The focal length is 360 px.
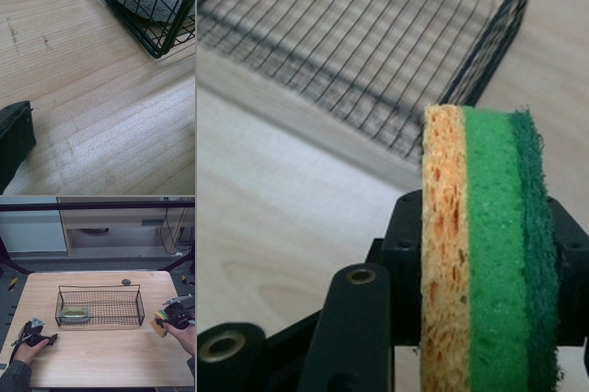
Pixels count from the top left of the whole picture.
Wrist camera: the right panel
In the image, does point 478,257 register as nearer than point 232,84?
Yes

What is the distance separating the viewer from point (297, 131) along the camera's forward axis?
0.846 feet

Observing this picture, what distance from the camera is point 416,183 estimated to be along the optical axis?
23.7 cm

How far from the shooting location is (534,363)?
0.202 feet

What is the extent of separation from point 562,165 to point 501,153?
0.177 meters

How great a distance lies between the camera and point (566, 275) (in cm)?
7.0

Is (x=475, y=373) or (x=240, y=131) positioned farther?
(x=240, y=131)

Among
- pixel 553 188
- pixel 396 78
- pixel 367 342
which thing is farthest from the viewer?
pixel 396 78

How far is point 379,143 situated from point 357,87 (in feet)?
0.155

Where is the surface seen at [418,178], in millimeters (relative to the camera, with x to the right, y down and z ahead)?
(18, -11, 238)

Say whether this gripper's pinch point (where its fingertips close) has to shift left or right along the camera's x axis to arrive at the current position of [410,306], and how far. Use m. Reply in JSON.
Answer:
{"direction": "left", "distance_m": 0.021}

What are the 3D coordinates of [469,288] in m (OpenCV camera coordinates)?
(0.015, 0.018, 0.066)

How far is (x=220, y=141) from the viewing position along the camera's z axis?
0.263 m

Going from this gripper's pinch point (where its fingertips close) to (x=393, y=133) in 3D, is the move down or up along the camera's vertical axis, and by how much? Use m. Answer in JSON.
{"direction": "up", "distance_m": 0.050}

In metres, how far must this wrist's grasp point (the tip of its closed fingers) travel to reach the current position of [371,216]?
0.130

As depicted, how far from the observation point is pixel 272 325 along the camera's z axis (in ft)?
0.727

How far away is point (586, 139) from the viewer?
0.757 feet

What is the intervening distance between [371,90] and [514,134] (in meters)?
0.198

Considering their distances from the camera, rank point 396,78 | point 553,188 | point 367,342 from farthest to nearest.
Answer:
point 396,78
point 553,188
point 367,342

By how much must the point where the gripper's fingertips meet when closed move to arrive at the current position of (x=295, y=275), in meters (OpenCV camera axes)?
(-0.084, 0.042, 0.119)

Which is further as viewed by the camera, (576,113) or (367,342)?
(576,113)

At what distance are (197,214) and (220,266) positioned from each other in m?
0.039

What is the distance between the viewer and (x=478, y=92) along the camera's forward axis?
0.820 ft

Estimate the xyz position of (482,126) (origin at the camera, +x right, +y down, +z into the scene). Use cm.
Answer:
(2.0, -1.6, 7.9)

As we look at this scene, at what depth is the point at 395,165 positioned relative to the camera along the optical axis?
242mm
